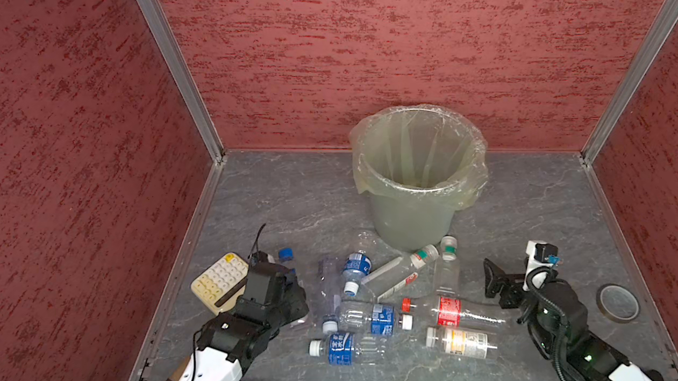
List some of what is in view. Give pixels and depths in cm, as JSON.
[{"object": "green cap slim bottle", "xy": [397, 271], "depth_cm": 96.7}, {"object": "clear green bin liner", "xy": [439, 152], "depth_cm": 97.9}, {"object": "tape roll", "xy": [616, 300], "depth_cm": 93.6}]
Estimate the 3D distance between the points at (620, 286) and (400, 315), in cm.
54.8
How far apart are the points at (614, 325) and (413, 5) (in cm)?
87.6
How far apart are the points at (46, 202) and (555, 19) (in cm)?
109.2
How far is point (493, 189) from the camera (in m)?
1.153
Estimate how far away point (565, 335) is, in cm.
60.2
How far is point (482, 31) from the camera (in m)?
0.950
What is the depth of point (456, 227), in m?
1.064
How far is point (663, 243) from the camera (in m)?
0.945
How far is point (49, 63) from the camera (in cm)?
65.1
